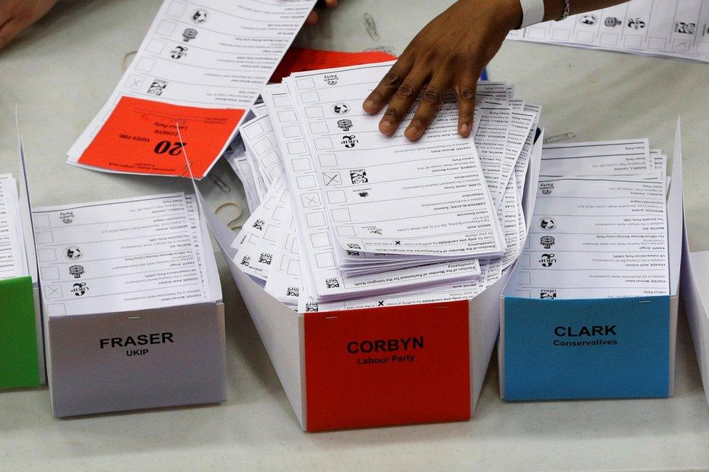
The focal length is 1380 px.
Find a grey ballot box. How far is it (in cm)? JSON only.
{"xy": [139, 356], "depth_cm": 130.0}
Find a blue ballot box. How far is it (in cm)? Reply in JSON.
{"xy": [594, 334], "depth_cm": 130.1}
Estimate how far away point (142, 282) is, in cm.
139.2
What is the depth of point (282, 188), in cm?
143.7
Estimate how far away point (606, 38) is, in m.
1.75
